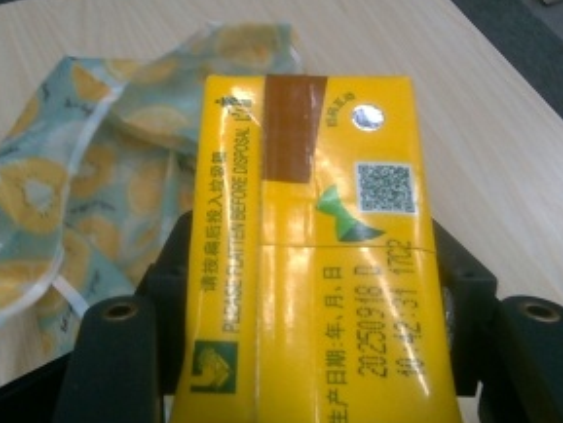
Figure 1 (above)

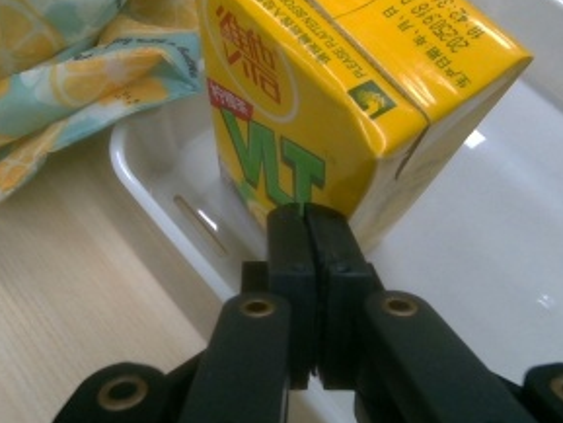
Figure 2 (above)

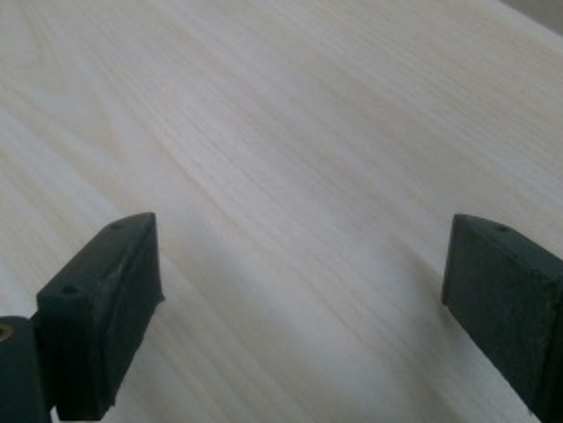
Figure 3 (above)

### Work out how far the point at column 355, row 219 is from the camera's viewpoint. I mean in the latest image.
Approx. 0.12 m.

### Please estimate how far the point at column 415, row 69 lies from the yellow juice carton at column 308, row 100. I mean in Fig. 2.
Approx. 0.02 m.

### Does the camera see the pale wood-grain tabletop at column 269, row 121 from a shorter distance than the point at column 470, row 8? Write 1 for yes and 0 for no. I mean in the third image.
1

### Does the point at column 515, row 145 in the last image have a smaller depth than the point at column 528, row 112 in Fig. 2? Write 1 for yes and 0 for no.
1

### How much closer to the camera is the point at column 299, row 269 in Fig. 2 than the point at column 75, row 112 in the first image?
0.20 m.

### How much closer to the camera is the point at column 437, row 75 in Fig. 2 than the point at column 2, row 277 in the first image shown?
0.16 m.

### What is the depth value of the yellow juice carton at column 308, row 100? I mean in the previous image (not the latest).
Approx. 0.07 m.

